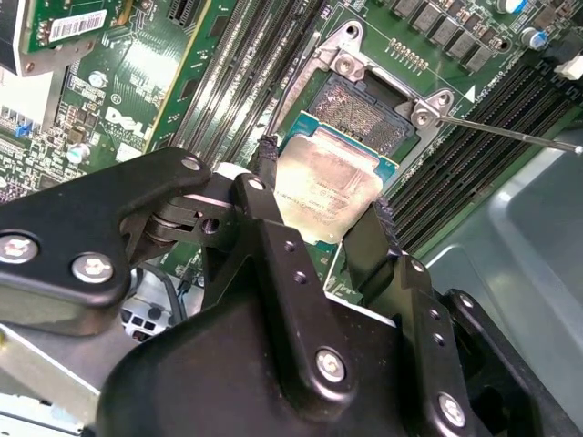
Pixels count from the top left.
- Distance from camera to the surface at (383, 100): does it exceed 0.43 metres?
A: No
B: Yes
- A
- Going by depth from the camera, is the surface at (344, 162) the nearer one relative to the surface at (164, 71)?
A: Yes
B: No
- A
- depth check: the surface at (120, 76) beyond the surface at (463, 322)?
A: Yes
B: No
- A
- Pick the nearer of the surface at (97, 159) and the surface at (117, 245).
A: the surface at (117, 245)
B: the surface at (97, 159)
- A
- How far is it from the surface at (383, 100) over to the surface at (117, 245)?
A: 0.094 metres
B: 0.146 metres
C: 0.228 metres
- B
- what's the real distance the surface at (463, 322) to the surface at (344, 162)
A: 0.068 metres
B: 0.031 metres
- A
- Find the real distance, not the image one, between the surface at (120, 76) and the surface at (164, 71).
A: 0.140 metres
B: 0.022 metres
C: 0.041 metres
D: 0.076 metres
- B
